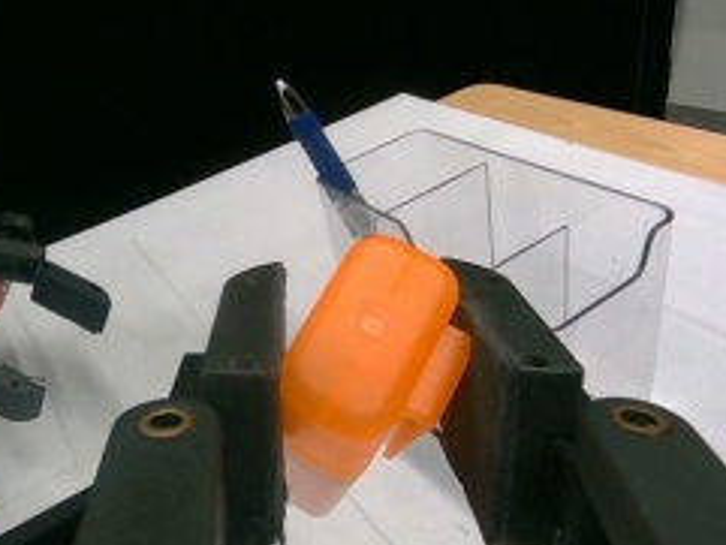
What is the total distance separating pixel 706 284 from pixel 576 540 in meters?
0.30

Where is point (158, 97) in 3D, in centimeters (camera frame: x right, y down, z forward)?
(-28.0, -23.8, 87.1)

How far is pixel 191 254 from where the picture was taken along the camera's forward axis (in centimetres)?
45.1

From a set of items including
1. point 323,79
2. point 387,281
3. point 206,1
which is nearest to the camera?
point 387,281

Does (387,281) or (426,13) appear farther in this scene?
(426,13)

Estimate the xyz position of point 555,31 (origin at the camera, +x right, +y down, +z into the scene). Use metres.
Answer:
(0.372, -0.470, 1.317)

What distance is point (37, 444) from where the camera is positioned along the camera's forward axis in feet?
1.04

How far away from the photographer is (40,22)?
747mm

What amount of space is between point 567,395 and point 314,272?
335 mm

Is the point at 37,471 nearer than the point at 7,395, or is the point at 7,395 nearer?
the point at 7,395

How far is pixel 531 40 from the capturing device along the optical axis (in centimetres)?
125.8

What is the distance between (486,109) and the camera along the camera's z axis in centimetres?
61.9

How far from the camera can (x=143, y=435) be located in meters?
0.07

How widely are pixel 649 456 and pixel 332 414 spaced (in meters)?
0.04

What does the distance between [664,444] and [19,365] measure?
385 millimetres

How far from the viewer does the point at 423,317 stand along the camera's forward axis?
0.09m

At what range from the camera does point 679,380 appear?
288 mm

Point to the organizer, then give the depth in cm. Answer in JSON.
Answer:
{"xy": [573, 239], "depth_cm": 25.6}

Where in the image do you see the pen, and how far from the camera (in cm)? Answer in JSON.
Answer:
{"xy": [320, 149], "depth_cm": 27.0}
